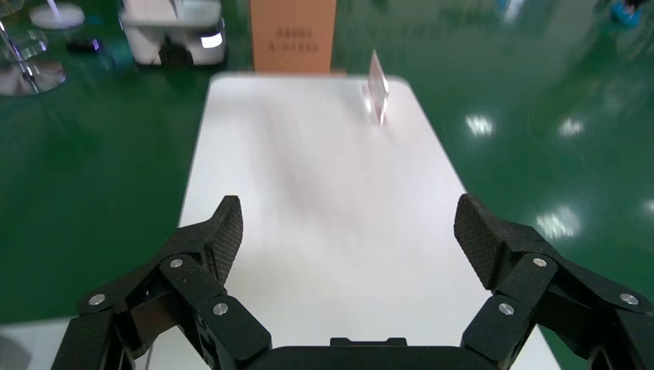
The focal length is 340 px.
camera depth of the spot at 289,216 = 25.2 inches
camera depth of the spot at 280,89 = 36.0 inches
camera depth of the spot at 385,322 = 20.1 inches
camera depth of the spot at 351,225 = 25.0 inches
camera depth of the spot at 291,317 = 20.1 inches
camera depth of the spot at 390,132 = 32.1 inches
